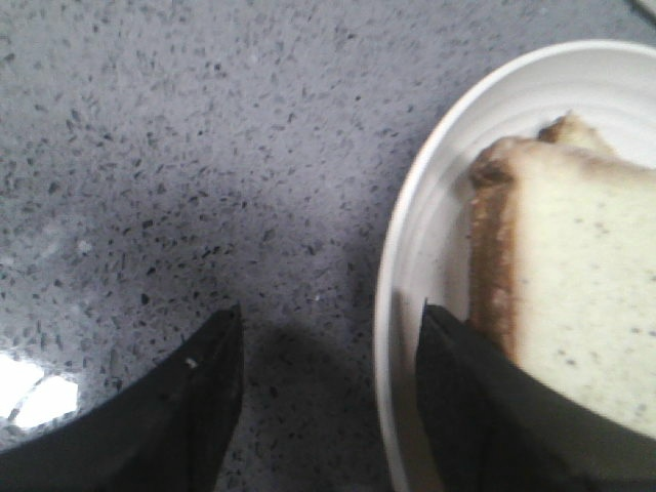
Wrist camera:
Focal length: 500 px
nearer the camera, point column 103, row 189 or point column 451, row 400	point column 451, row 400
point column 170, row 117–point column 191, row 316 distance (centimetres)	5.5
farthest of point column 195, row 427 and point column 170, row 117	point column 170, row 117
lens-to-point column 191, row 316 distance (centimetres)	13.1
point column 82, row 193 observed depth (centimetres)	12.9
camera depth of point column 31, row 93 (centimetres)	13.0
